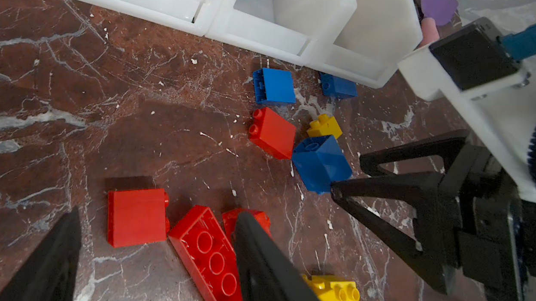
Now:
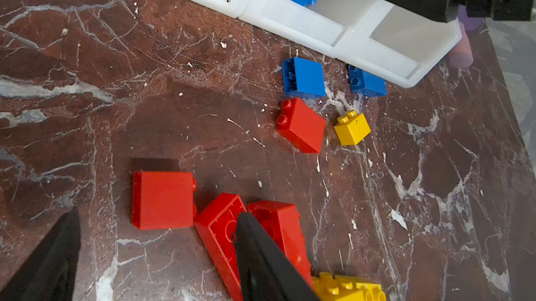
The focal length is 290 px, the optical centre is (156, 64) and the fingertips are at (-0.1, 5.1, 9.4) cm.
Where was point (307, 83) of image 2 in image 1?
[275, 93]
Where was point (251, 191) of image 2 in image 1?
[225, 200]
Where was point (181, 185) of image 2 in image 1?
[154, 201]
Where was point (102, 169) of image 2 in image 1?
[77, 191]
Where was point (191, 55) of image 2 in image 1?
[162, 73]
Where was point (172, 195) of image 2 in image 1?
[145, 211]
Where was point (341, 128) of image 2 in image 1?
[314, 132]
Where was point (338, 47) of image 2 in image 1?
[305, 56]
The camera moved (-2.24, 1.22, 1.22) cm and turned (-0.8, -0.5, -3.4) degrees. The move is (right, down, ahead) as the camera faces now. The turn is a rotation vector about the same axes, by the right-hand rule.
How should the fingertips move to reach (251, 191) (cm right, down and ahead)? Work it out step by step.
In image 1: (225, 200)
Lens distortion: small
Without the rotation = (225, 200) rotated by (0.8, 0.5, 3.4) degrees = (219, 199)
Shift in x = 219 - 251 = -32 px
Pixels from centre = 219 - 156 = 63 px
Depth = (focal length · move right - pixels from centre · move ahead) / shift = (290 · (-2.24) - 63 · 1.22) / (-32) = (-649.6 - 76.86) / (-32) = -726.46 / (-32) = 22.7 cm
Right of the camera ≈ 7.4 cm
Down from the camera ≈ 9.3 cm
From the fingertips = (right, down, depth) - fingertips = (7.4, 9.3, 22.7) - (-0.1, 5.1, 9.4) = (7.5, 4.2, 13.3) cm
Would closing now pinch that exact spot? no
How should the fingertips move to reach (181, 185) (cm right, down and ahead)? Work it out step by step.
In image 1: (154, 201)
Lens distortion: small
Without the rotation = (154, 201) rotated by (0.8, 0.5, 3.4) degrees = (149, 196)
Shift in x = 149 - 181 = -32 px
Pixels from centre = 149 - 156 = -7 px
Depth = (focal length · move right - pixels from centre · move ahead) / shift = (290 · (-2.24) - (-7) · 1.22) / (-32) = (-649.6 - (-8.54)) / (-32) = -641.06 / (-32) = 20.0 cm
Right of the camera ≈ 1.7 cm
Down from the camera ≈ 7.8 cm
From the fingertips = (right, down, depth) - fingertips = (1.7, 7.8, 20.0) - (-0.1, 5.1, 9.4) = (1.8, 2.7, 10.6) cm
Would closing now pinch that exact spot? no
